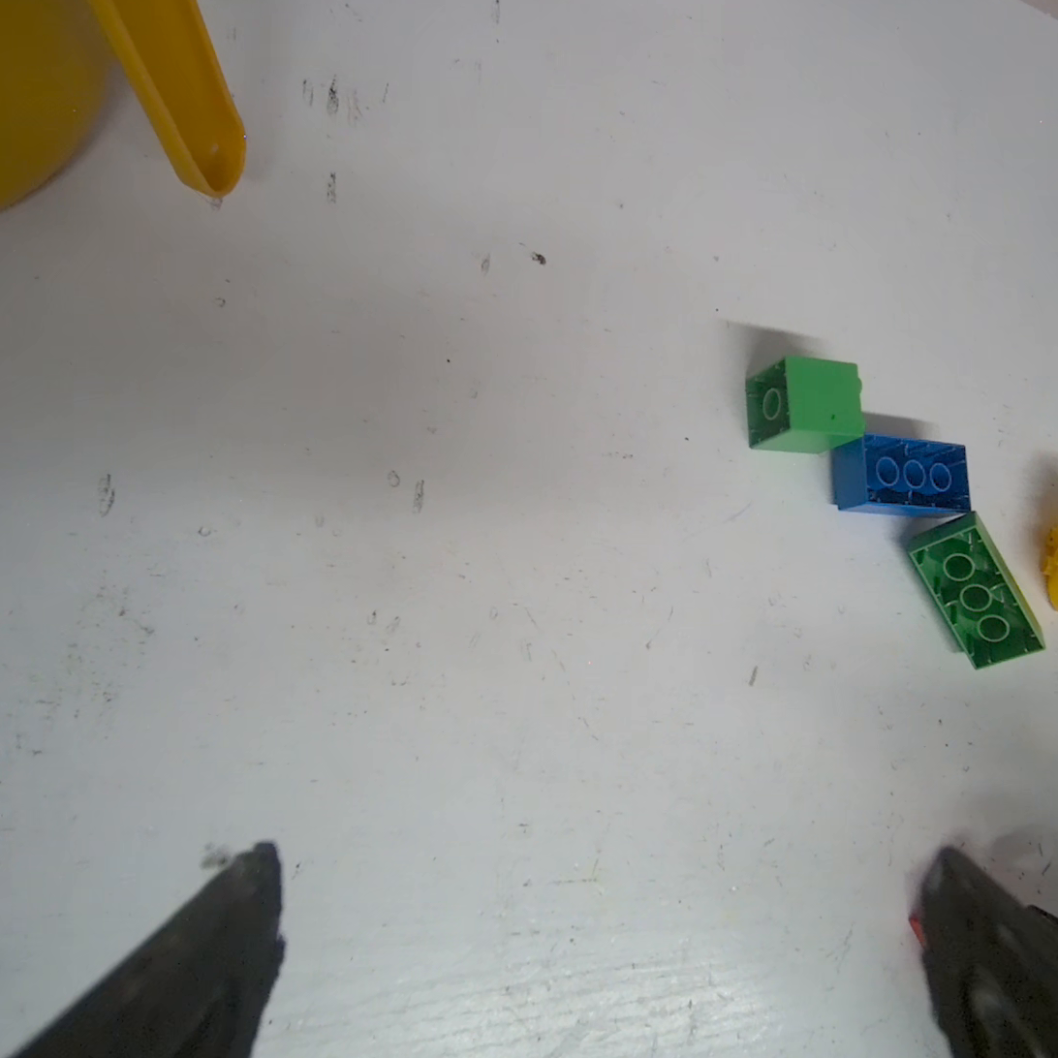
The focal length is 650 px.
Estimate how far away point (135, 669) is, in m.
0.208
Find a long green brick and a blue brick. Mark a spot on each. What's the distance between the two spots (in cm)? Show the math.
Long green brick: at (959, 565), depth ≈ 31.3 cm
Blue brick: at (894, 477), depth ≈ 30.2 cm
Difference in the image plane ≈ 5.3 cm
Depth difference = 31.3 − 30.2 = 1.1 cm
Total distance = √(difference in the image plane² + depth difference²) = √(5.3² + 1.1²) = 5.4 cm
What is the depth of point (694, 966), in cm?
25.5
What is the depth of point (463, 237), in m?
0.269
